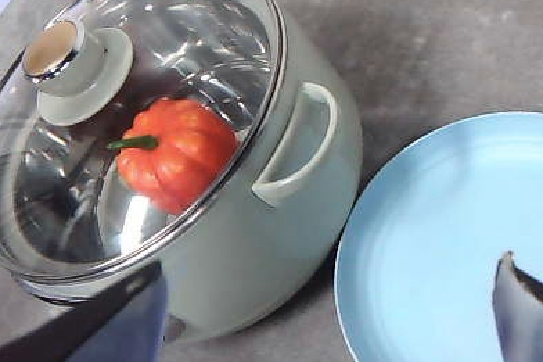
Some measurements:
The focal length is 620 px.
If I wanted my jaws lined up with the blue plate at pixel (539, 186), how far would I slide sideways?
right: 5.2 in
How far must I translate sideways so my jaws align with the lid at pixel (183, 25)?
left: 4.3 in
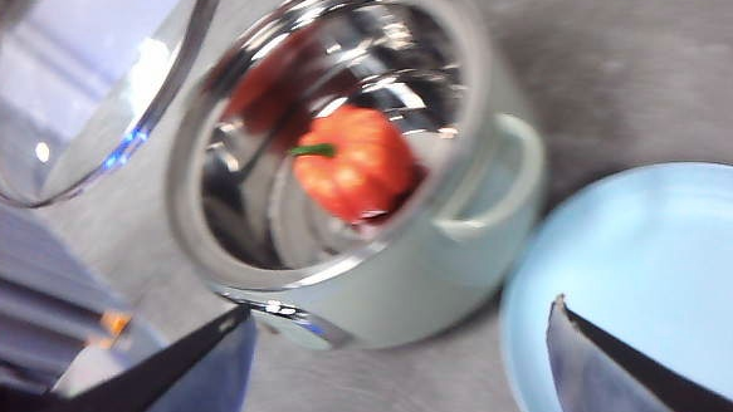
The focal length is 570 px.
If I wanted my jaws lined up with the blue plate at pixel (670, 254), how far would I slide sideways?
right: 6.5 in
